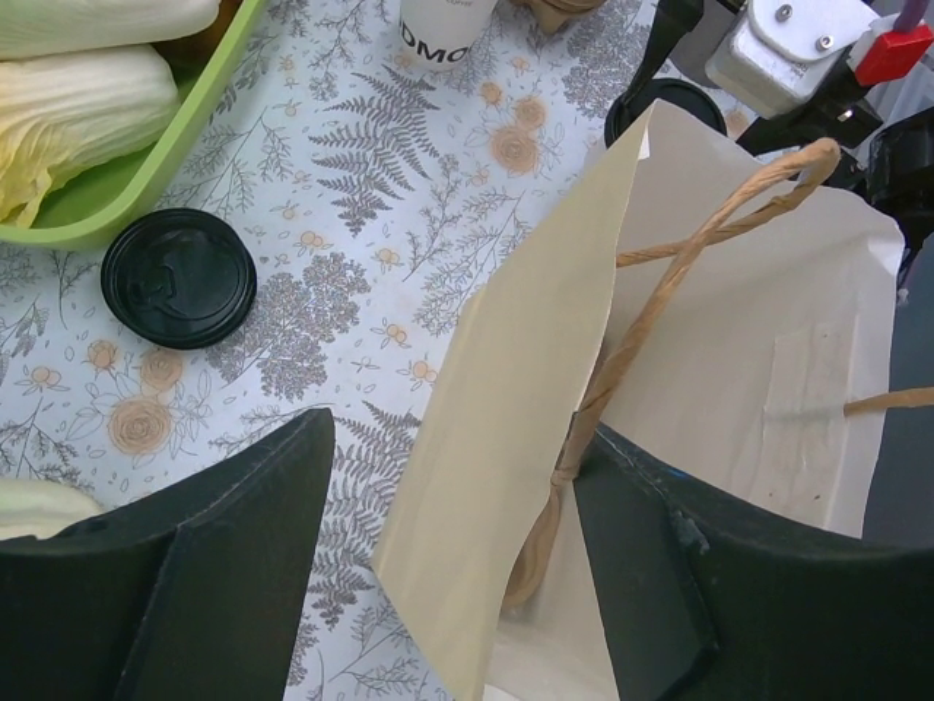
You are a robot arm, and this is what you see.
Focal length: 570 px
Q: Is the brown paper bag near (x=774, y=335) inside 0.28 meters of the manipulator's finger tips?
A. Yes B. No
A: A.
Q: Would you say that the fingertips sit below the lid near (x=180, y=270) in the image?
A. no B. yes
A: B.
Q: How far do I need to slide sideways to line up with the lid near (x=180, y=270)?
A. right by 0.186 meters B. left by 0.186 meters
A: B.
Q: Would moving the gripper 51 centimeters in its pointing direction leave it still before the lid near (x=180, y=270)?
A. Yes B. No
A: B.
